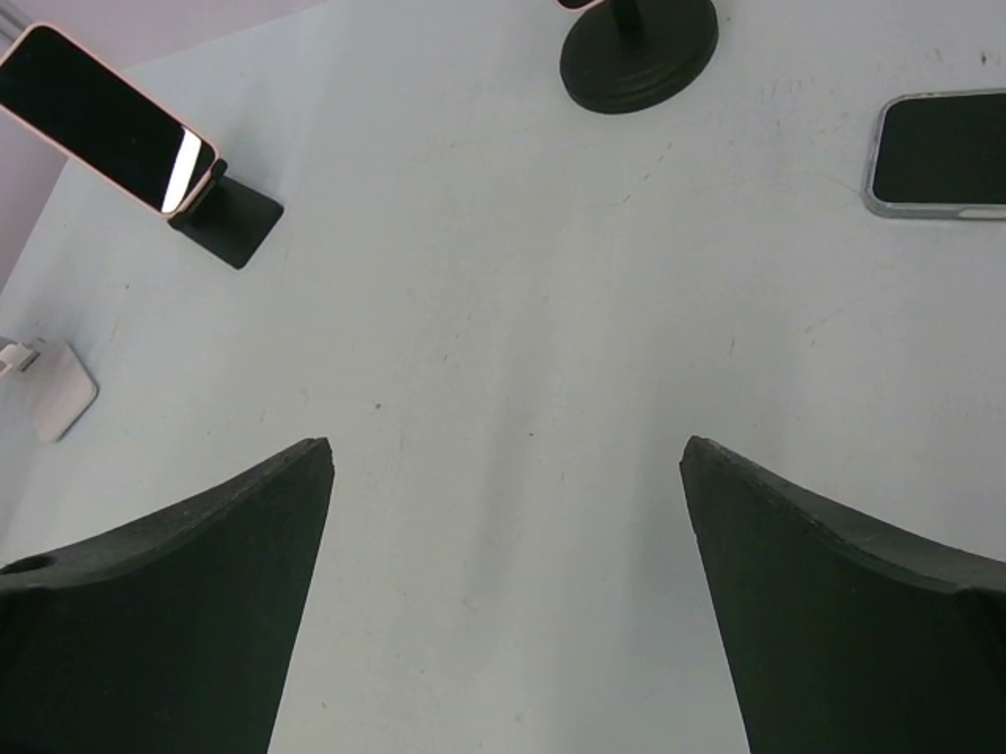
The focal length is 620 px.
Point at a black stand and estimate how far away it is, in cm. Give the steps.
Pixel: (634, 54)
Edge pixels: (561, 57), (711, 57)
Apparent size = 711 - 561 = 150 px
True size ≈ 10.8 cm
Depth = focal length * true size / apparent size = 620 * 10.8 / 150 = 44.6 cm
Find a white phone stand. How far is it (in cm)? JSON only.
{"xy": [60, 391], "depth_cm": 57.8}
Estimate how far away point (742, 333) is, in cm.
33.2
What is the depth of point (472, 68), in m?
0.508
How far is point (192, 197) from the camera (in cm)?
49.7
